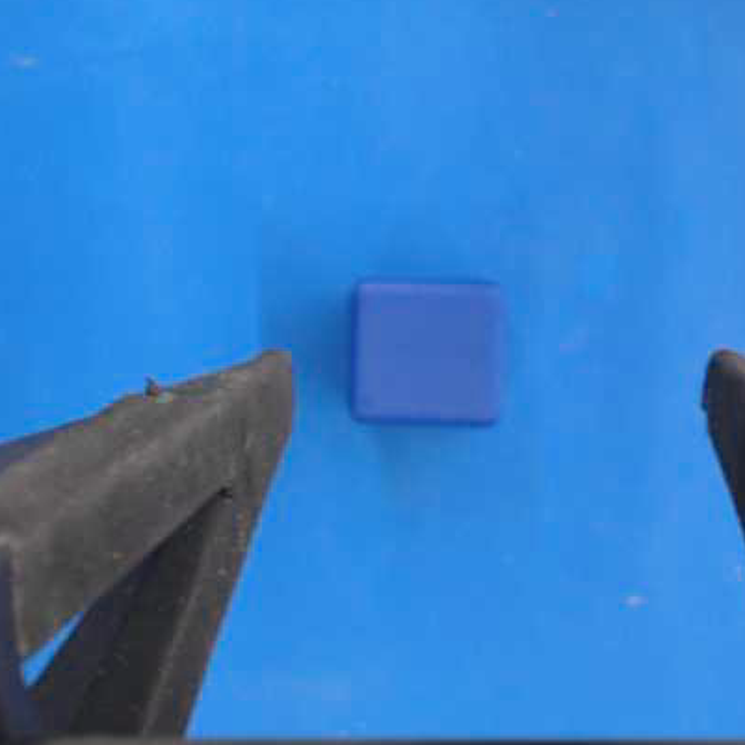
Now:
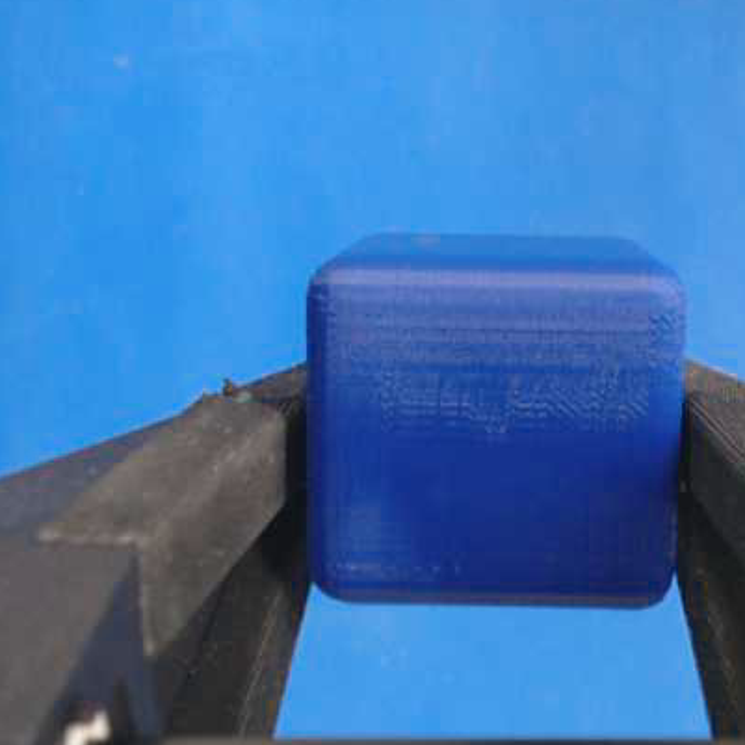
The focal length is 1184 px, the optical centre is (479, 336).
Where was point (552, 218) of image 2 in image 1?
[521, 232]
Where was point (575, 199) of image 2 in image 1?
[546, 211]
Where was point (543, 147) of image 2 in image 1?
[508, 152]
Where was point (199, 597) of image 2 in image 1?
on the gripper
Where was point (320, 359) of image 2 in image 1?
moved
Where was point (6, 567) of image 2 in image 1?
on the gripper
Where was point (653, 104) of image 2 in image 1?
[632, 101]
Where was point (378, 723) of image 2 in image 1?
out of view
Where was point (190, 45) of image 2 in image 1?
[101, 43]
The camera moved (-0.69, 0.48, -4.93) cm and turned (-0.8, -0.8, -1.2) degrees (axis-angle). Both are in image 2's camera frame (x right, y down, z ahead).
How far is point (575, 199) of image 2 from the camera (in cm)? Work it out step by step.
Match in image 1: (546, 211)
Lens distortion: small
Without the rotation = (546, 211) rotated by (0.8, 0.8, 1.2) degrees = (566, 196)
Parallax in x = 566 - 575 = -9 px, too small to triangulate
Depth ≈ 38.9 cm
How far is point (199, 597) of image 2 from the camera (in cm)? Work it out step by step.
Match in image 1: it moves with the camera, so can't triangulate
Depth ≈ 11.4 cm
